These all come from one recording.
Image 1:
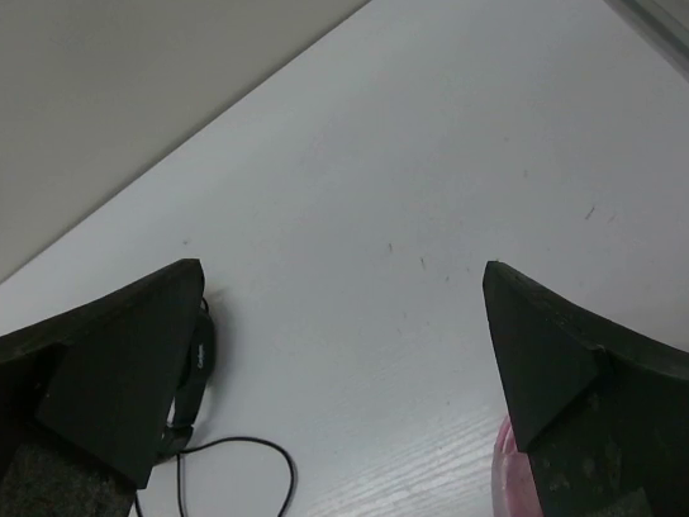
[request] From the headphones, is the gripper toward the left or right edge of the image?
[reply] right
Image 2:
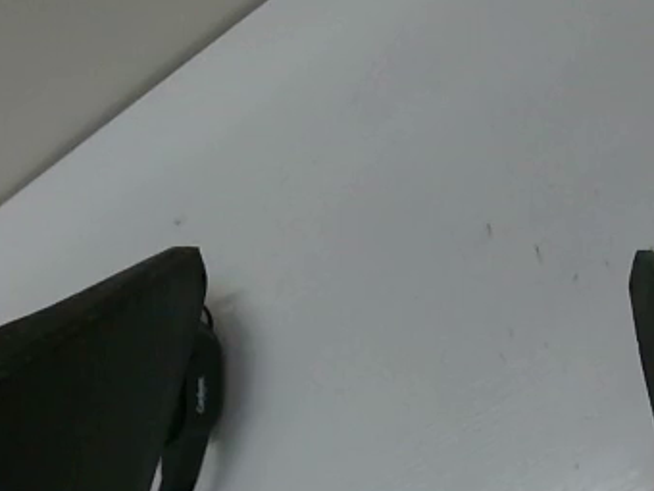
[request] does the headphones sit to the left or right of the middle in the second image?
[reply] left
